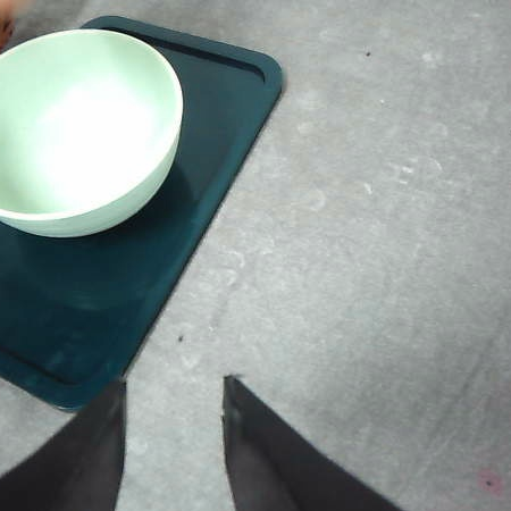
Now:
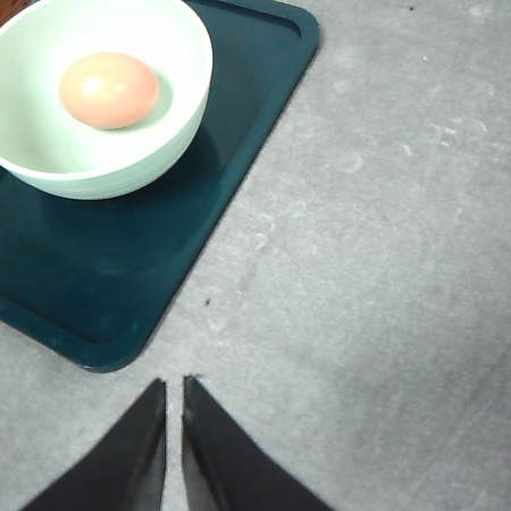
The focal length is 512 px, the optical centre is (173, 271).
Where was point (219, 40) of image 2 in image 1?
[191, 86]
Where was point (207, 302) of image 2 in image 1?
[180, 339]
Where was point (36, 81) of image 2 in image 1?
[10, 125]
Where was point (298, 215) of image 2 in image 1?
[266, 251]
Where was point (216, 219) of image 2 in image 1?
[187, 257]
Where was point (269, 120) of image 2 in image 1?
[237, 161]
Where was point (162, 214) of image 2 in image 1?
[135, 252]
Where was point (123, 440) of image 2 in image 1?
on the gripper
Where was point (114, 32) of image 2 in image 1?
[85, 78]
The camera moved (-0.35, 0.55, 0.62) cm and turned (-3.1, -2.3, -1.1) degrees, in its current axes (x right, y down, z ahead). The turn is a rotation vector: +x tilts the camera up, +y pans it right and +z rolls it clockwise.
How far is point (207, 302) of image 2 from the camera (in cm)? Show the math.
In image 1: (180, 339)
Lens distortion: small
Without the rotation = (180, 339) rotated by (3.1, 2.3, 1.1) degrees = (199, 311)
Parallax in y = 311 - 302 = 9 px, too small to triangulate
Depth by eye ≈ 27.7 cm
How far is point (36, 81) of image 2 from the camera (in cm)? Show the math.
In image 1: (10, 125)
Lens distortion: small
Without the rotation = (10, 125) rotated by (3.1, 2.3, 1.1) degrees = (33, 94)
Parallax in y = 94 - 81 = 13 px
Pixels from centre = 94 - 271 = -177 px
Depth = (focal length × move down - pixels from centre × move ahead) / parallax = (512 × 0.55 - (-177) × 0.62) / 13 = (281.6 - (-109.74)) / 13 = 391.34 / 13 = 30.1 cm
